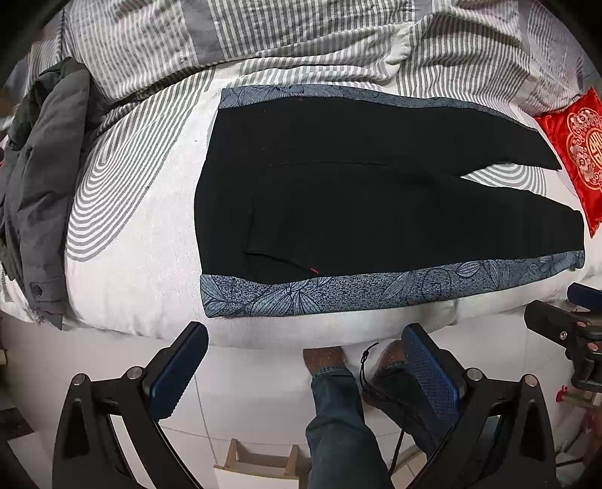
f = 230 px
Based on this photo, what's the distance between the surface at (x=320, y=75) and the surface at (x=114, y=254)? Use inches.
18.1 inches
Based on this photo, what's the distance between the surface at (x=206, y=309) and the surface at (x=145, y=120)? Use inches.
15.9 inches
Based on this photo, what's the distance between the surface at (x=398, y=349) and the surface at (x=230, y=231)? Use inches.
26.6 inches
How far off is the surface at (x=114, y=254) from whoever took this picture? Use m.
0.271 metres
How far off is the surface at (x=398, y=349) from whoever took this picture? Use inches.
26.8 inches
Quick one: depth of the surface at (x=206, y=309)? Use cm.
23.4 centimetres
